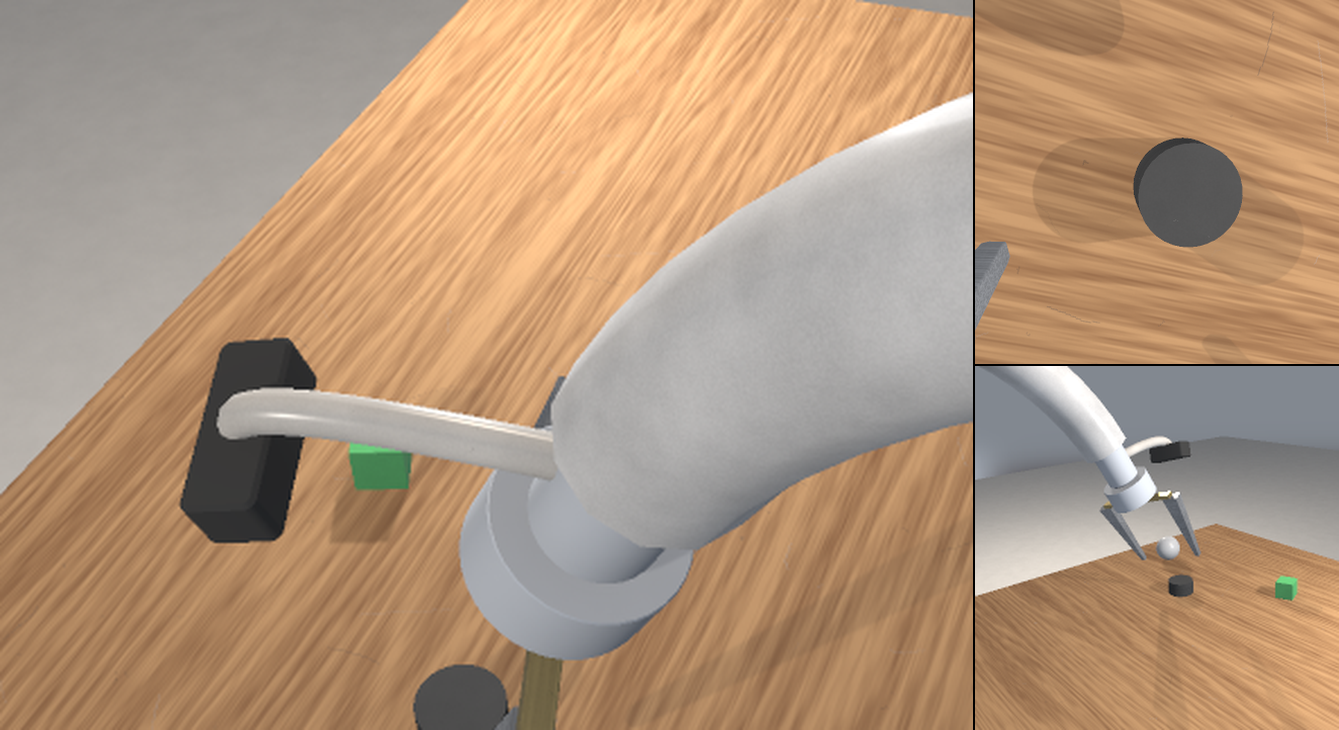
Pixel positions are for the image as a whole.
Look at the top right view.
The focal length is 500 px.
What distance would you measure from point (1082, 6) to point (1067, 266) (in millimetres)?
99

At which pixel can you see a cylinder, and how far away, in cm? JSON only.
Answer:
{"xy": [1188, 192], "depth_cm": 18.3}

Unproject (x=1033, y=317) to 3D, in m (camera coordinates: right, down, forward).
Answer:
(-0.049, 0.053, 0.205)

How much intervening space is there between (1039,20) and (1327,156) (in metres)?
0.126

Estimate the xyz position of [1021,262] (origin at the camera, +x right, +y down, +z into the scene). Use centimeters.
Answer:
(-5.2, 3.1, 20.1)

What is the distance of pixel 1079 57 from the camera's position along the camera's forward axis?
0.190 m

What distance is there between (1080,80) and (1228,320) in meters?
0.117

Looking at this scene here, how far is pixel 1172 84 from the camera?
196 mm

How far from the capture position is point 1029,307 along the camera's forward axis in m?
0.204

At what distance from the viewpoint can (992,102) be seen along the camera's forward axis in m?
0.189

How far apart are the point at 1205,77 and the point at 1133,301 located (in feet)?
0.314

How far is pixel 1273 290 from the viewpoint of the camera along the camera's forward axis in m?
0.218

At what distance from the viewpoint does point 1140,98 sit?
0.195m

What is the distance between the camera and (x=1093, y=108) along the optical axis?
0.636 ft

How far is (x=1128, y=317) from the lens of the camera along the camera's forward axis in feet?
0.691
